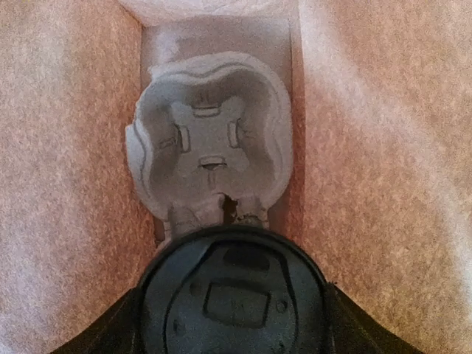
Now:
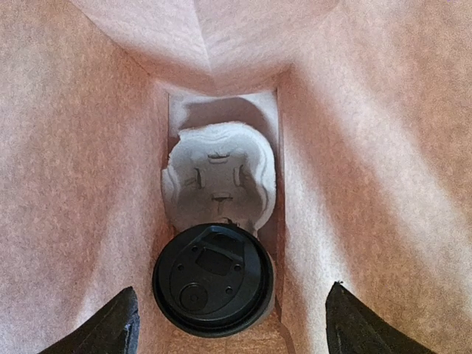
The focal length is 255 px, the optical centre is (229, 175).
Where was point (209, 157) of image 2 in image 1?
[193, 108]
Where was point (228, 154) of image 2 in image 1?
[221, 103]
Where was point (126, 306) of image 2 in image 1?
on the gripper
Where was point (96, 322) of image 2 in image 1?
on the gripper
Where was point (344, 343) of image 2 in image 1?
on the gripper
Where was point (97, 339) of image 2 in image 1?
on the gripper
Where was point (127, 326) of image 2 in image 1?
on the gripper
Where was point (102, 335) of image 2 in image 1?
on the gripper
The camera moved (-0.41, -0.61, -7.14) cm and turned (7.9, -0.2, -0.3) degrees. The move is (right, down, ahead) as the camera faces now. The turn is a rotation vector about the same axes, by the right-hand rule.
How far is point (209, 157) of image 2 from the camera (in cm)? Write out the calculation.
In image 1: (193, 108)
Lens distortion: small
Corrected for the turn = (193, 108) rotated by (-7.9, 0.2, 0.3) degrees = (195, 144)
Disparity in x = 195 - 209 = -14 px
Pixels from centre = 195 - 229 = -34 px
Depth = (focal length × move right - pixels from centre × move ahead) / disparity = (255 × (-0.41) - (-34) × (-7.14)) / (-14) = (-104.55 - 242.76) / (-14) = -347.31 / (-14) = 24.8 cm
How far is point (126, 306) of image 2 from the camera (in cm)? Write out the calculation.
In image 1: it moves with the camera, so can't triangulate
Depth ≈ 8.2 cm
